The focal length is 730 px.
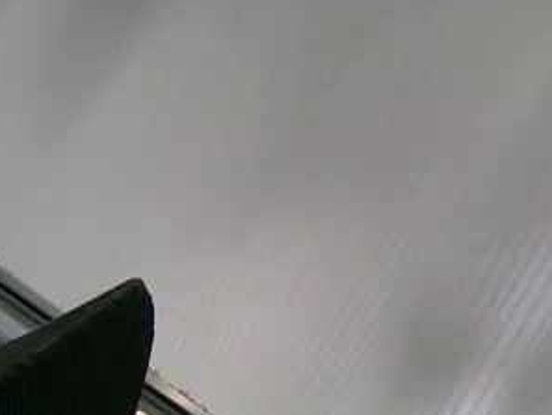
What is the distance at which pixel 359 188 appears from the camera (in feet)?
1.08

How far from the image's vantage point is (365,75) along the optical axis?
33.7cm

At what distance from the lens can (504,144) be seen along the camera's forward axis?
306mm

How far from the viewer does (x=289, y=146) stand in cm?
34.7

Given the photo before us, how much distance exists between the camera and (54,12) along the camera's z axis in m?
0.41

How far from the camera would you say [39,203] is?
1.303 feet

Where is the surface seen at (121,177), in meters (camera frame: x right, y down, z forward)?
(-0.076, -0.015, 0.380)

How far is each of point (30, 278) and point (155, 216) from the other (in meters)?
0.08

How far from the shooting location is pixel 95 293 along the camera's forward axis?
375 millimetres

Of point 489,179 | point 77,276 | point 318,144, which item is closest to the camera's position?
point 489,179

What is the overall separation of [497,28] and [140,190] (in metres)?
0.19

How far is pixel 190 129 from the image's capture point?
1.210 ft

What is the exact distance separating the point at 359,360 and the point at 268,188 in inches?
3.57

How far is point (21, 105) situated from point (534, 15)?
0.27 meters

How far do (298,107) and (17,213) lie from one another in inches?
6.39

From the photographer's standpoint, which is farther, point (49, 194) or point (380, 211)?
point (49, 194)

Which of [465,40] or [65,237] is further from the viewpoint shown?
[65,237]

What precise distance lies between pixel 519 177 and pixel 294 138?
0.11 meters

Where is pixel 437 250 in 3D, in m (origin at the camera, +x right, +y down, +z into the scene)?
(0.070, 0.019, 0.311)

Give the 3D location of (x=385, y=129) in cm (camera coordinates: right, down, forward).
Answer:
(5.0, -3.6, 32.9)

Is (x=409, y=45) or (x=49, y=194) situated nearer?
(x=409, y=45)

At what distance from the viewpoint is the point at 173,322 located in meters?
0.35

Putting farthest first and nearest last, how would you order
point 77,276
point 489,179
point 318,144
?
point 77,276 → point 318,144 → point 489,179
